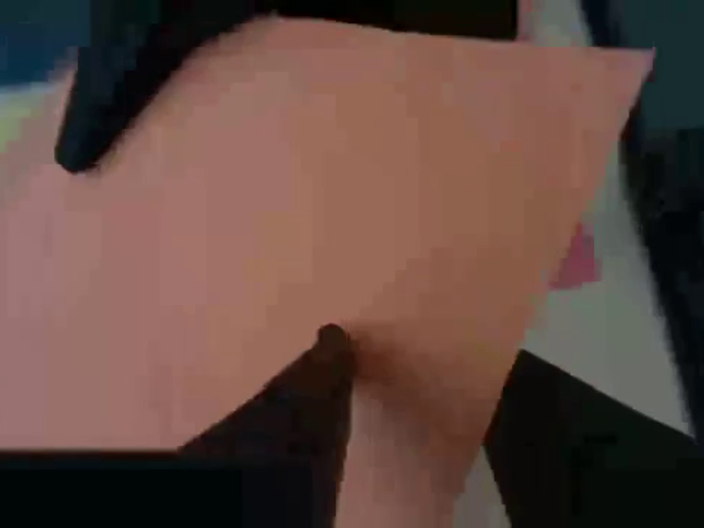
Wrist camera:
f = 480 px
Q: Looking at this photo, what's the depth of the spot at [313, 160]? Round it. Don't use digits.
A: Thirteen centimetres
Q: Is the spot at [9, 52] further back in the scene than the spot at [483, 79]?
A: Yes
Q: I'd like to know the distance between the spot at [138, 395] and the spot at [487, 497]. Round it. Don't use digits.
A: Twenty-four centimetres
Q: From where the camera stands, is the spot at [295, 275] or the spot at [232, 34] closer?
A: The spot at [295, 275]
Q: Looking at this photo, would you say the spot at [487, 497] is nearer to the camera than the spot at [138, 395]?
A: No
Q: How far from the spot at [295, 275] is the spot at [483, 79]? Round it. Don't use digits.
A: Seven centimetres
